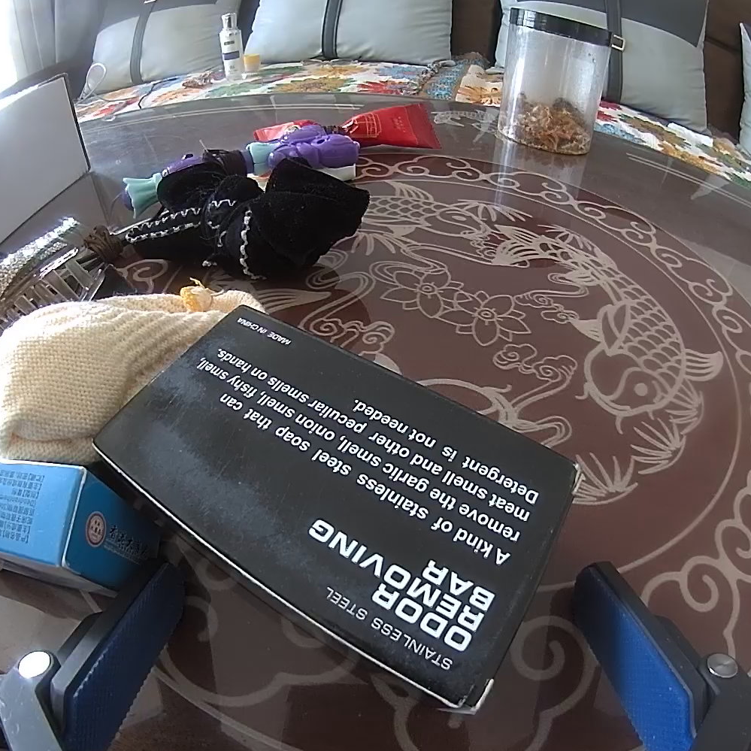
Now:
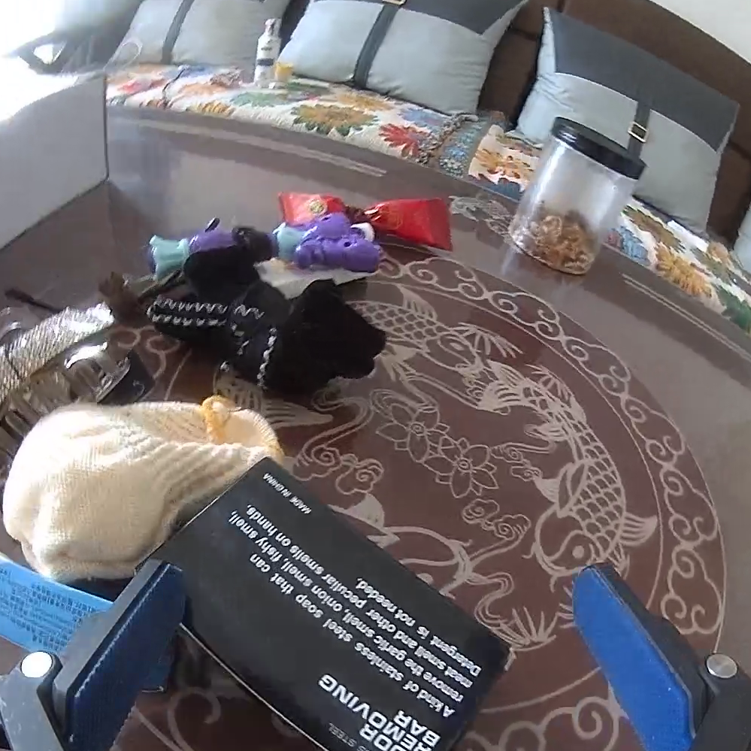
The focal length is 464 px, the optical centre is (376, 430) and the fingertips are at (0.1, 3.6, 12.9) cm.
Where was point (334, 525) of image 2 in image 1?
[319, 350]
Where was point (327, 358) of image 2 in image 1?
[307, 222]
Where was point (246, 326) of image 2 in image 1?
[221, 218]
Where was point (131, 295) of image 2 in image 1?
[115, 239]
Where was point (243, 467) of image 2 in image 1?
[216, 321]
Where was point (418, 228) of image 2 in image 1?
[400, 133]
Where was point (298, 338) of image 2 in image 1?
[274, 210]
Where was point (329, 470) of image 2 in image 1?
[332, 338]
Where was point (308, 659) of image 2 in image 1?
[293, 503]
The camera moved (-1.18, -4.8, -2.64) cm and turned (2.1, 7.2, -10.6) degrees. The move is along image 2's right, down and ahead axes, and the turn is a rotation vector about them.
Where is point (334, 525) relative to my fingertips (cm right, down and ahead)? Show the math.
In image 1: (319, 350)
Lens distortion: small
With the camera's turn undone = (319, 350) rotated by (-2.1, -7.2, 10.6) degrees = (274, 351)
Disparity in y = 351 − 525 = -174 px
Pixels from centre = 351 − 430 = -79 px
Depth = (focal length × move down − pixels from centre × move ahead) / disparity = (464 × (-4.8) − (-79) × (-2.64)) / (-174) = (-2227.2 − 208.56) / (-174) = -2435.76 / (-174) = 14.0 cm
Right of the camera = (x − centre x) × depth / focal length = (334 − 376) × 14.0 / 464 = -1.3 cm
Down from the camera = (y − centre y) × depth / focal length = (525 − 430) × 14.0 / 464 = 2.9 cm
From the fingertips = (right, down, depth) − fingertips = (-1.3, 2.9, 14.0) − (0.1, 3.6, 12.9) = (-1.4, -0.7, 1.1) cm
Would closing now pinch that exact spot? maybe
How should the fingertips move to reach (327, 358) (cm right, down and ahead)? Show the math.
In image 1: (307, 222)
Lens distortion: too large to triangulate
Depth ≈ 18.6 cm
Right of the camera = (x − centre x) × depth / focal length = (327 − 376) × 18.6 / 464 = -2.0 cm
Down from the camera = (y − centre y) × depth / focal length = (358 − 430) × 18.6 / 464 = -2.9 cm
From the fingertips = (right, down, depth) − fingertips = (-2.0, -2.9, 18.6) − (0.1, 3.6, 12.9) = (-2.1, -6.5, 5.7) cm
Would closing now pinch that exact spot? no
